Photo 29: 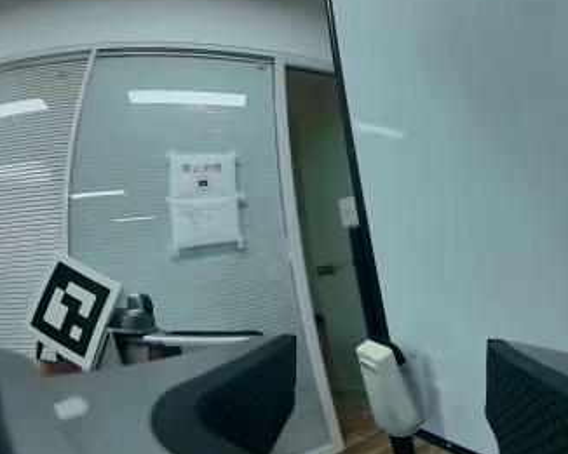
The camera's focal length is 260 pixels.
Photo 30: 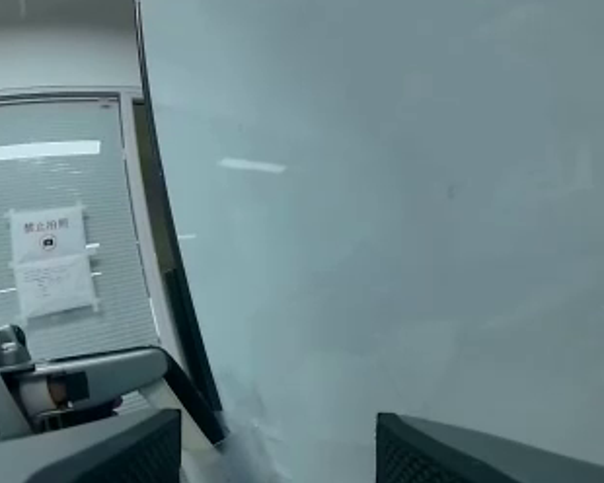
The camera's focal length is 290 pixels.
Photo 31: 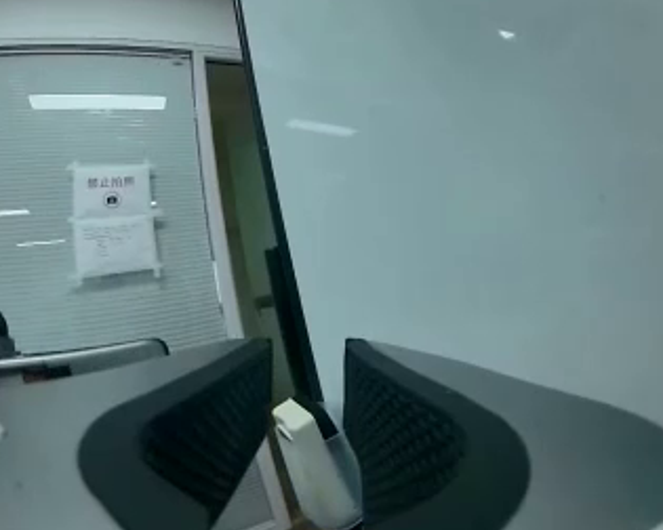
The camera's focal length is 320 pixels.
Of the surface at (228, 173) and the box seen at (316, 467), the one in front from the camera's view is the box seen at (316, 467).
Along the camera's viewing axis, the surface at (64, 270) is 0.99 m out.
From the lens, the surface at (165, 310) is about 1.19 m away.
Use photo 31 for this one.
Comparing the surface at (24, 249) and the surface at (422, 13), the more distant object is the surface at (24, 249).
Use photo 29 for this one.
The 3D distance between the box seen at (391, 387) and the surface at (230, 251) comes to 1.16 m.
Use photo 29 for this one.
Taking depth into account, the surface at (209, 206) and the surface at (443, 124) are 1.25 m apart.
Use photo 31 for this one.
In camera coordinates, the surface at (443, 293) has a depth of 0.20 m.
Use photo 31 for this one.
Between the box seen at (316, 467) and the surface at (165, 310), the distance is 1.13 m.
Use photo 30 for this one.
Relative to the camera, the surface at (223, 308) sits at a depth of 0.26 m.
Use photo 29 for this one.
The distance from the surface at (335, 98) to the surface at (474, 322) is 1.76 m.
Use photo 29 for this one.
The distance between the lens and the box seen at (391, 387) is 0.25 m.
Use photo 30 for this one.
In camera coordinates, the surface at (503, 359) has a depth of 0.10 m.
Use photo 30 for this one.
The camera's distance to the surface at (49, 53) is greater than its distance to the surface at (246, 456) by 0.97 m.
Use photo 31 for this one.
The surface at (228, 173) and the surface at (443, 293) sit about 1.38 m from each other.
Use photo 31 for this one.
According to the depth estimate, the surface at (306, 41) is 0.26 m from the camera.
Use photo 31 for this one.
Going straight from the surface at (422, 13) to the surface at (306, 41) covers 0.14 m.
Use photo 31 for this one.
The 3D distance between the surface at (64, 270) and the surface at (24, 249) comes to 0.18 m.
